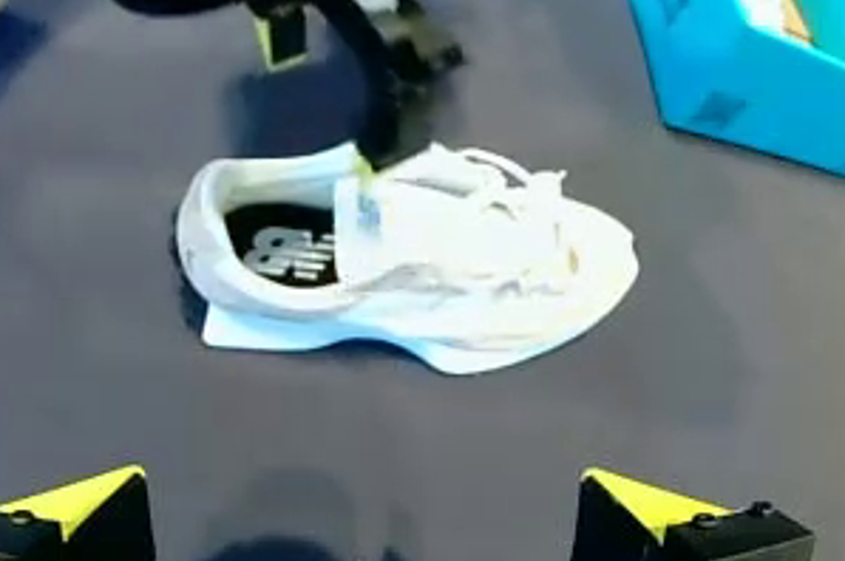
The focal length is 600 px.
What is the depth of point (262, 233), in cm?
35.1
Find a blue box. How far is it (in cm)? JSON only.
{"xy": [840, 103], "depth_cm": 40.1}
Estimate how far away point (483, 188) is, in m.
0.328
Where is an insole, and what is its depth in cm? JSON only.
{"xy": [279, 239], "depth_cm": 35.3}
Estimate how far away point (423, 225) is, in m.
0.316
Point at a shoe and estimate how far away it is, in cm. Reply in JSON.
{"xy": [455, 259], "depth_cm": 29.9}
